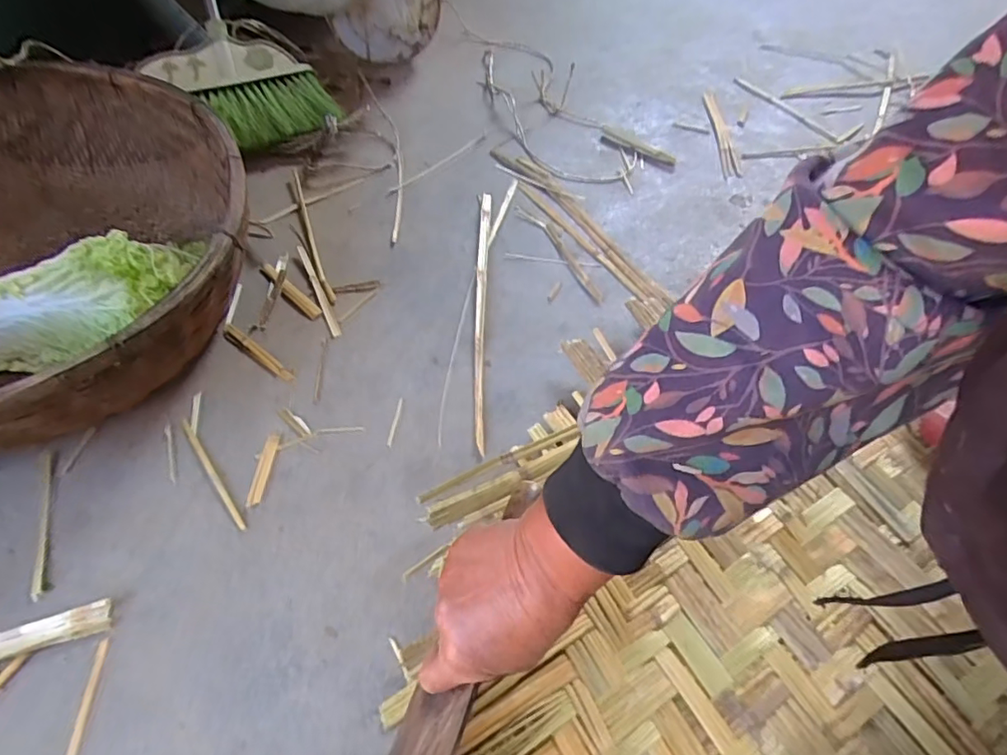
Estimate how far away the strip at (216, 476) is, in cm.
52.5
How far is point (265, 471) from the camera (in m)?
0.521
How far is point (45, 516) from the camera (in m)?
0.495
